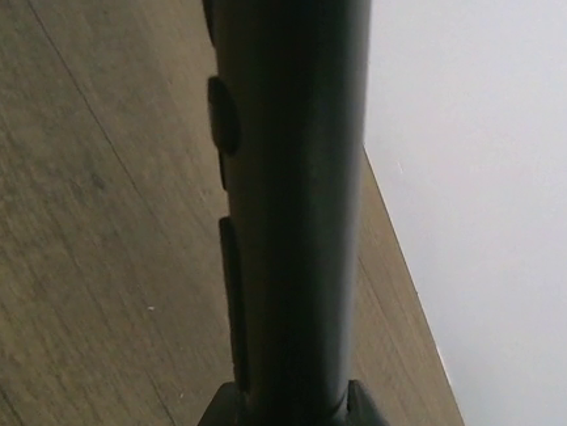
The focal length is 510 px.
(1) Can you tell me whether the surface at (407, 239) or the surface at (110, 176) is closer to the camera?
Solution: the surface at (110, 176)
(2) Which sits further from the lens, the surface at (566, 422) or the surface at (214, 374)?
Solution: the surface at (566, 422)
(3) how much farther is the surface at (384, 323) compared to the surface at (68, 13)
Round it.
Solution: 0.17 metres
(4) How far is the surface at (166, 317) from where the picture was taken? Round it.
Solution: 0.20 metres
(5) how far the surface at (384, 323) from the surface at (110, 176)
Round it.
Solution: 0.24 metres
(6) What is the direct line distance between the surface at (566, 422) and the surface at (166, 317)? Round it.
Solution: 0.44 metres
